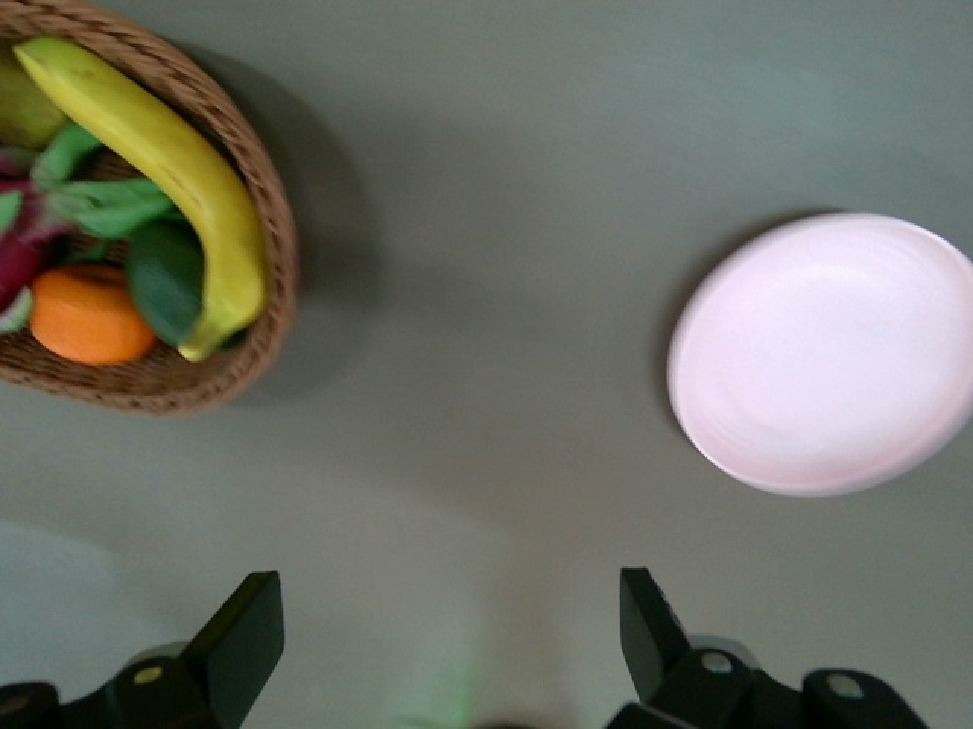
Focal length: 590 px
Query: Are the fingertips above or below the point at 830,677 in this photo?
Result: above
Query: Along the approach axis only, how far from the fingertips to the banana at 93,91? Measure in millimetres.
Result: 177
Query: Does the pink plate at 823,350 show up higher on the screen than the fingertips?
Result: yes
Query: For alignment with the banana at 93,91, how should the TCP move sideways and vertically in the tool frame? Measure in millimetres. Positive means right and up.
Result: -203, +190
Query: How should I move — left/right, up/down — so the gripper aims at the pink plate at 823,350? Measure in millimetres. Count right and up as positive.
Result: +239, +44
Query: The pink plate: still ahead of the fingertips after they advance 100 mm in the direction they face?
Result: yes
